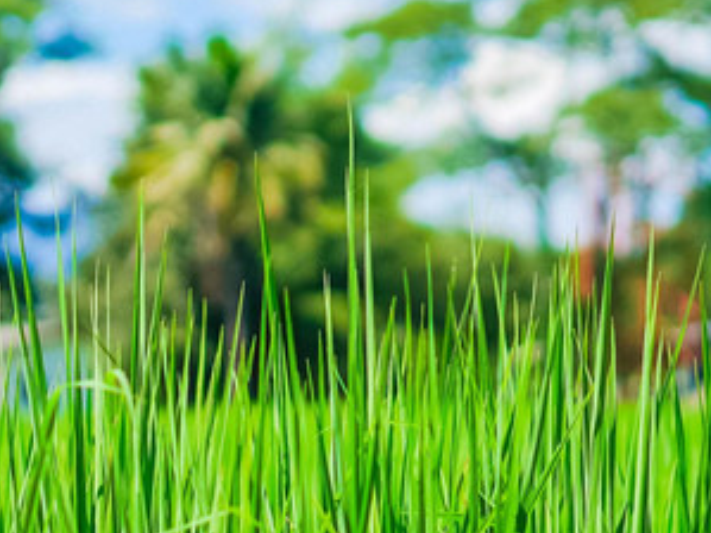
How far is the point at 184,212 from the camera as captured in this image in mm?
33026

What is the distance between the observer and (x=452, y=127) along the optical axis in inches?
1256

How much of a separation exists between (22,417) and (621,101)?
28.8 m

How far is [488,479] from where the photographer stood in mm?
1632

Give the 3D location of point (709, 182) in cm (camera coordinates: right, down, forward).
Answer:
(789, -188, 3113)

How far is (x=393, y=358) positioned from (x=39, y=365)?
0.40 m

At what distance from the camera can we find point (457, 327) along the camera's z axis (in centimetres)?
155

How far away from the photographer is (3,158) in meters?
39.1

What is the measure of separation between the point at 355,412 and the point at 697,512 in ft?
1.30

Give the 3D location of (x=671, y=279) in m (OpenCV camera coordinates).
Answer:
(7.60, 0.32, 33.69)

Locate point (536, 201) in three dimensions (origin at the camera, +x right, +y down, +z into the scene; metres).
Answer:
(3.86, -1.40, 30.03)

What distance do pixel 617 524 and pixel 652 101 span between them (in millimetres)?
29213

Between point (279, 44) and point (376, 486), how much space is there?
33.8m

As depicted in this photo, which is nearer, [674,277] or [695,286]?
[695,286]

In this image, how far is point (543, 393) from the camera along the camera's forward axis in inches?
59.7

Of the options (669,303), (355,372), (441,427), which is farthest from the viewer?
(669,303)

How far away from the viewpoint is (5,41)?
40.7m

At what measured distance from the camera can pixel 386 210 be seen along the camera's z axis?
33.9m

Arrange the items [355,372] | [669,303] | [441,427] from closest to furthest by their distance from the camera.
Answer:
1. [355,372]
2. [441,427]
3. [669,303]

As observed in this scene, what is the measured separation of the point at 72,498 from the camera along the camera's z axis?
1.50 m

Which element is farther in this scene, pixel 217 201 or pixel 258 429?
pixel 217 201

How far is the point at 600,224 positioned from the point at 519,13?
558 centimetres
